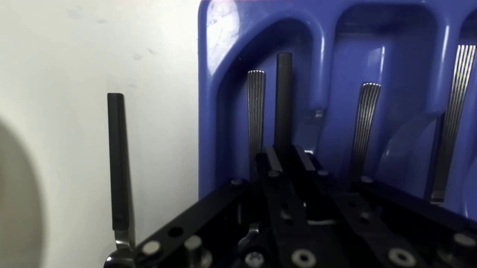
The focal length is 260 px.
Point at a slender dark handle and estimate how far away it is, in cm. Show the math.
Pixel: (116, 114)
Opposite edges: (116, 93), (121, 230)
Span in the image = sqrt((121 - 116)^2 + (230 - 93)^2) = 137 px
Actual span: about 11.4 cm
Depth = focal length * actual span / span in the image = 260 * 11.4 / 137 = 21.6 cm
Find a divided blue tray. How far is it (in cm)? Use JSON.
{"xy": [383, 42], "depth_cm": 18.4}
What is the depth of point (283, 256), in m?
0.070
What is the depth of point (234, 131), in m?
0.197
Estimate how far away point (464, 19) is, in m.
0.143
